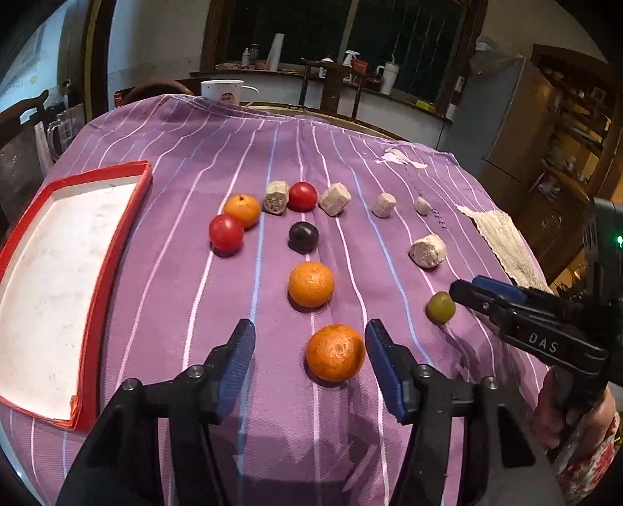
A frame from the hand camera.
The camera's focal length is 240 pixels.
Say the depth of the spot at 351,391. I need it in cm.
13.8 centimeters.
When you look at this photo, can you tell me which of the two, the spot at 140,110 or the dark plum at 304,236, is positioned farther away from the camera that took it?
The spot at 140,110.
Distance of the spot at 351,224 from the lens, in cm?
26.4 centimeters.
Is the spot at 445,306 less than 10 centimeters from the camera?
No.
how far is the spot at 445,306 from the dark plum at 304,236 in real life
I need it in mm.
139 millimeters.
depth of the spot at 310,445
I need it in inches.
4.3 inches.
